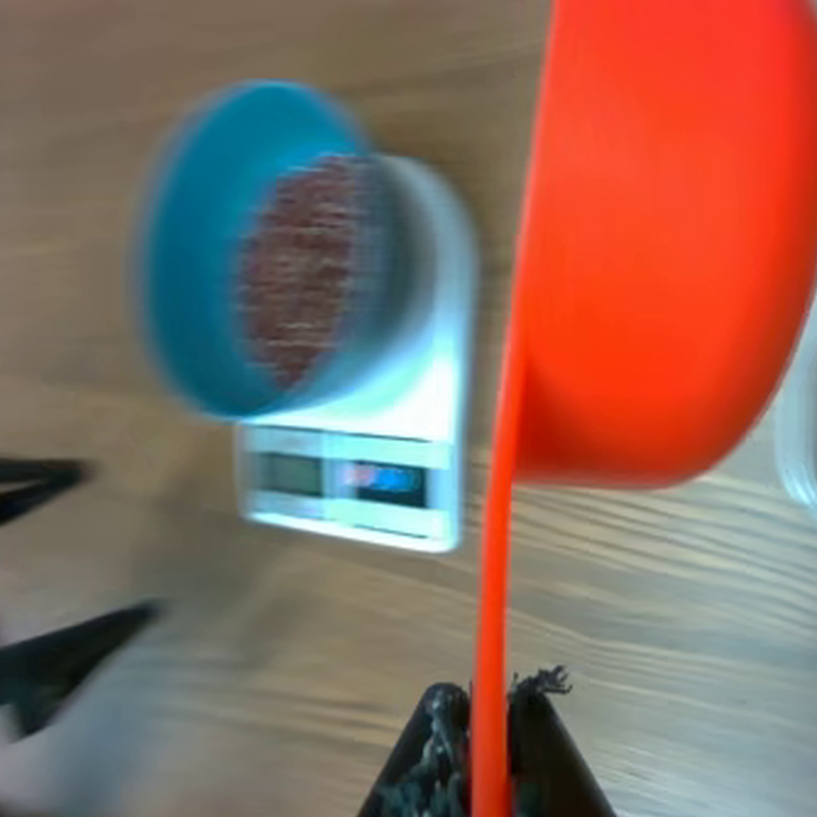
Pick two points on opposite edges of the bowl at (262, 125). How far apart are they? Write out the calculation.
Actual size ≈ 16.6 cm
Opposite edges: (267, 81), (267, 412)
Size in pixels = 412 − 81 = 331 px
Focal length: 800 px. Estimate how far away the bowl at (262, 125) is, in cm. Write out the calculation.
Distance = focal length × actual size / size in pixels = 800 × 16.6 / 331 = 40.1 cm
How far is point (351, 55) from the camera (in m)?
0.50
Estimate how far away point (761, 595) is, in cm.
36.5
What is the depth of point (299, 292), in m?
0.44
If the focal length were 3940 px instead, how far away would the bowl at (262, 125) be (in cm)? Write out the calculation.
Distance = focal length × actual size / size in pixels = 3940 × 16.6 / 331 = 197.6 cm
